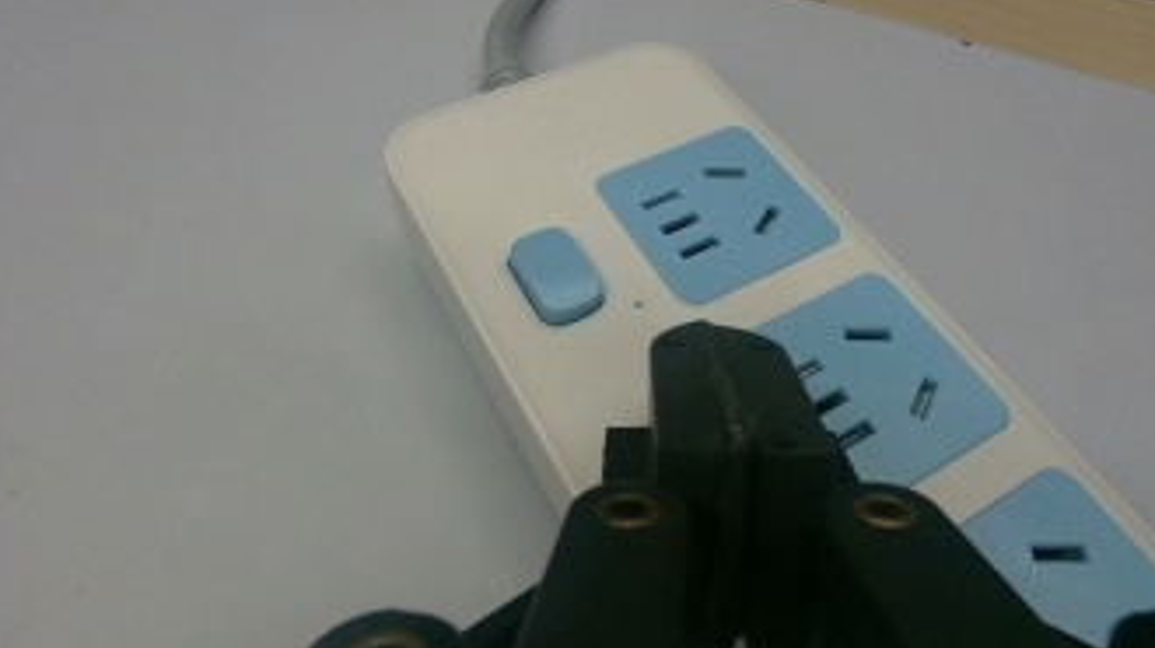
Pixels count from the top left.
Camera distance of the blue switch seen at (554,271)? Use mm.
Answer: Around 126 millimeters.
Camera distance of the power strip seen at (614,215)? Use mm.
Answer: Around 136 millimeters.
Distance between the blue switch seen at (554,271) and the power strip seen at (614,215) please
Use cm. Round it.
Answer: 2 centimeters
